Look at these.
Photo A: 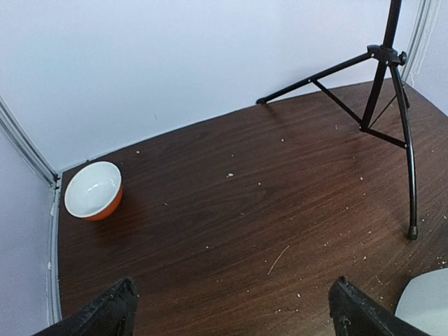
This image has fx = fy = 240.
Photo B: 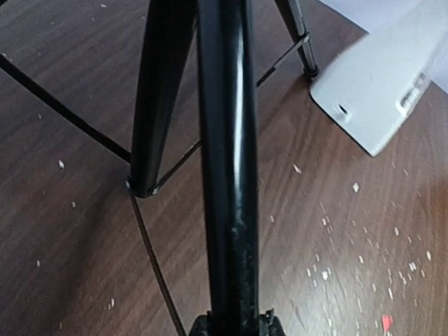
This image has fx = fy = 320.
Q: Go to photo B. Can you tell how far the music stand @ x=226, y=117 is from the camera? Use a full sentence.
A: The camera is separated from the music stand @ x=226, y=117 by 69 millimeters.
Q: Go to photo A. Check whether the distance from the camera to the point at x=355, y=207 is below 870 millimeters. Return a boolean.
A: true
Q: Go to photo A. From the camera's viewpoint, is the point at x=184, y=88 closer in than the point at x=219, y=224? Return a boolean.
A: false
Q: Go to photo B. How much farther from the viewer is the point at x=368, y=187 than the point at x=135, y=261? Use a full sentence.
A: From the viewpoint, the point at x=368, y=187 is farther than the point at x=135, y=261 by approximately 100 millimeters.
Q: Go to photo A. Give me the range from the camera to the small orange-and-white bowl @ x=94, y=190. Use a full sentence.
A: The range from the camera to the small orange-and-white bowl @ x=94, y=190 is 392 millimeters.
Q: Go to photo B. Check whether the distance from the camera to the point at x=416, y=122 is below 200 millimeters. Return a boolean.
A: false
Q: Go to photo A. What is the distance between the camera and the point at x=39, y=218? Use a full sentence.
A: The estimated depth of the point at x=39, y=218 from the camera is 388 millimeters.
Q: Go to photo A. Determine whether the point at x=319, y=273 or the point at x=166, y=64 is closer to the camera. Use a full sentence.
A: Comparing the point at x=319, y=273 with the point at x=166, y=64, the nearer to the camera is the point at x=319, y=273.
